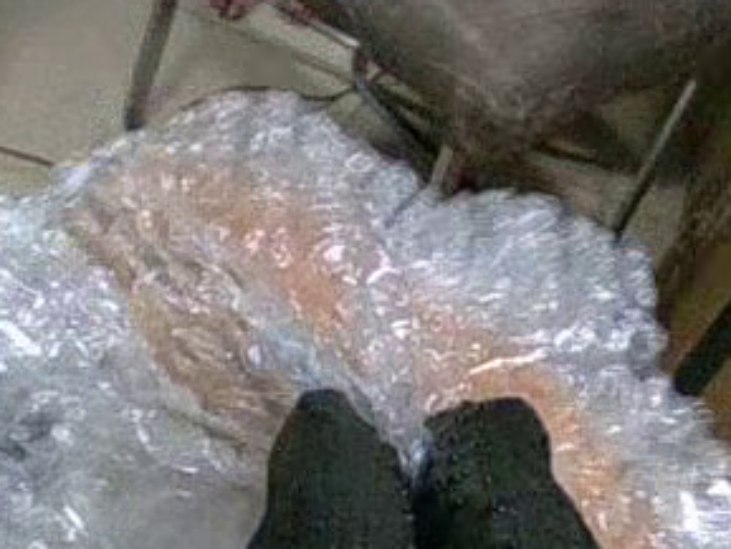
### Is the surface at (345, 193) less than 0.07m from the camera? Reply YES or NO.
NO

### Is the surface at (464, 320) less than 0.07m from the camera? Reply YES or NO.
NO

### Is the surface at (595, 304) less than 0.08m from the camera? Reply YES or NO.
NO

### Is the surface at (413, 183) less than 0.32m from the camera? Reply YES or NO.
YES

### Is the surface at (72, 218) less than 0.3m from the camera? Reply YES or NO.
YES

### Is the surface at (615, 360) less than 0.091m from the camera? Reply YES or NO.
NO

